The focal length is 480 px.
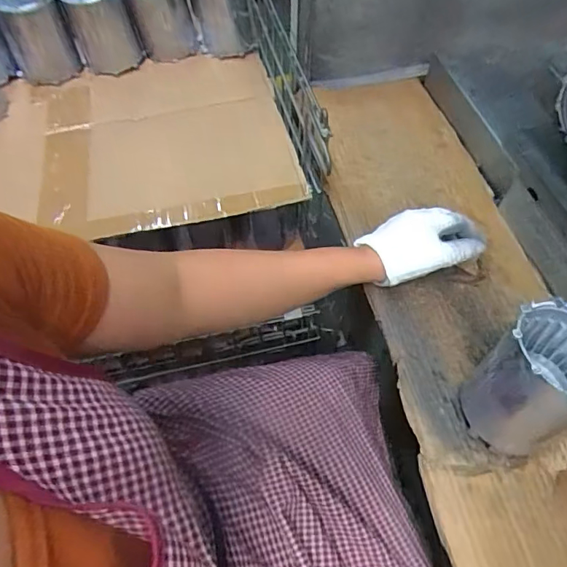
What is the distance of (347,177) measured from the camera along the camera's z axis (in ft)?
2.047

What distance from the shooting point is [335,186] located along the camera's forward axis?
61.4cm

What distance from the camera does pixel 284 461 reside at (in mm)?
567

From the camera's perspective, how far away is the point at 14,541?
0.240 meters

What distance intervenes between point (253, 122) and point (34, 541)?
1.932 feet

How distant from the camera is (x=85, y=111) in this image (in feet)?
2.316

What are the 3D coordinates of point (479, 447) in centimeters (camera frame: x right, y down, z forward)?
(18.6, 15.5, 45.3)

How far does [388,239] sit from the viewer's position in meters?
0.520

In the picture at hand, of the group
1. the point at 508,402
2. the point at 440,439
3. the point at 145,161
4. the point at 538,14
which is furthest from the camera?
the point at 538,14

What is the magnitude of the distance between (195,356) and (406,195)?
521 mm

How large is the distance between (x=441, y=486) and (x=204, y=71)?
0.684 metres

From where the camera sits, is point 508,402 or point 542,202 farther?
point 542,202

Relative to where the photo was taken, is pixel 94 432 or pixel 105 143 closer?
pixel 94 432

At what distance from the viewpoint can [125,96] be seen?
0.729 meters

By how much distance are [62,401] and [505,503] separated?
0.381 meters

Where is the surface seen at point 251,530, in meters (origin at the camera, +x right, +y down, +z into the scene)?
(-0.034, 0.261, 0.515)

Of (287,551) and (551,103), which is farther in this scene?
(551,103)

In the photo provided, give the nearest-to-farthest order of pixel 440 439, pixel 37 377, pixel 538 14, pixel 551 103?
pixel 37 377, pixel 440 439, pixel 551 103, pixel 538 14

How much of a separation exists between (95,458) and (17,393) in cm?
6.0

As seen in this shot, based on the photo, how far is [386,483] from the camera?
0.647 metres

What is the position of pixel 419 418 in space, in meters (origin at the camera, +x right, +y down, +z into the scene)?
(0.132, 0.131, 0.466)

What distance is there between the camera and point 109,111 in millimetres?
708

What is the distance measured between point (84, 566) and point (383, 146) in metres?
0.586
